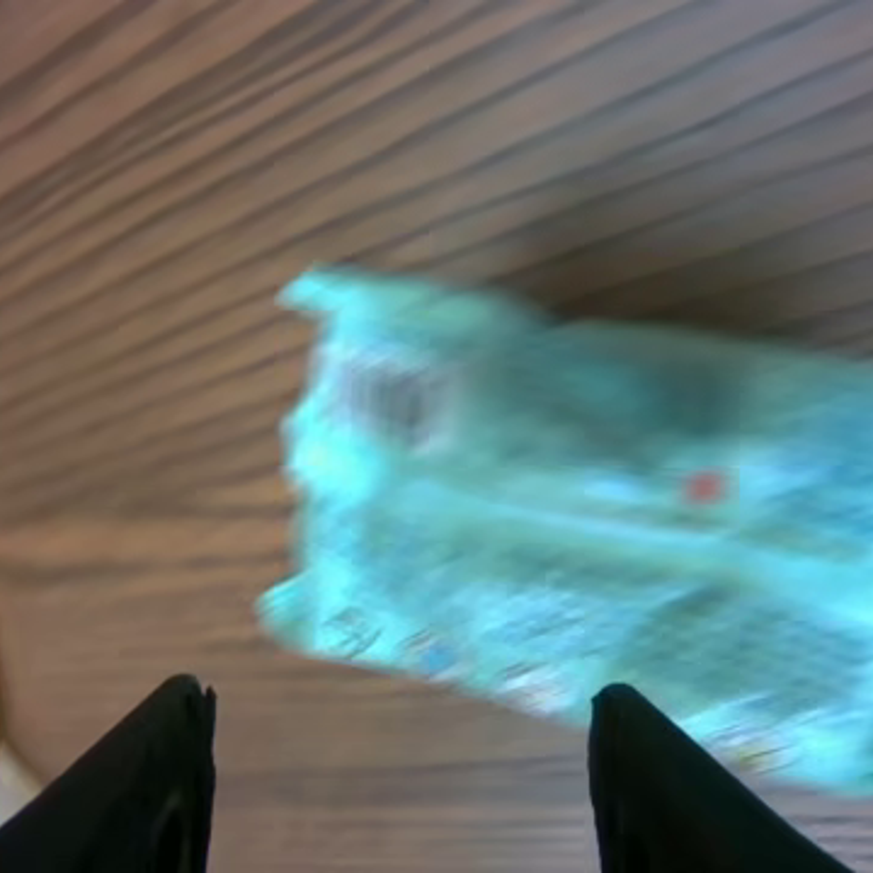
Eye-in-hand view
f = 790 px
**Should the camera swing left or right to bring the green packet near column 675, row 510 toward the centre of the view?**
right

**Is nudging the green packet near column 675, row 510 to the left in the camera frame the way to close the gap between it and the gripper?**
yes

